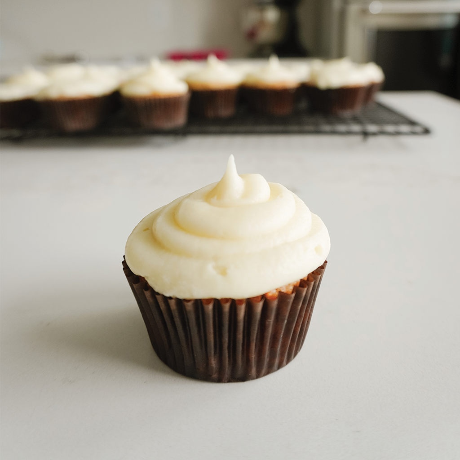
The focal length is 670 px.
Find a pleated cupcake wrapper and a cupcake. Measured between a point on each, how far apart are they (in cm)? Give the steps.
Pleated cupcake wrapper: at (226, 329), depth ~ 22.5 cm
Cupcake: at (228, 276), depth ~ 21.5 cm
Gap in the image plane ~ 1.8 cm
Depth gap = 22.5 - 21.5 = 1.0 cm
Total distance = sqrt(gap in the image plane**2 + depth gap**2) = sqrt(1.8**2 + 1.0**2) = 2.1 cm
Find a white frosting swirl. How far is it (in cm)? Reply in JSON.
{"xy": [228, 241], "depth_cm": 21.9}
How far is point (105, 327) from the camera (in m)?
0.260
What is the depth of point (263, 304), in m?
0.221
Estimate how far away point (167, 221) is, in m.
0.232
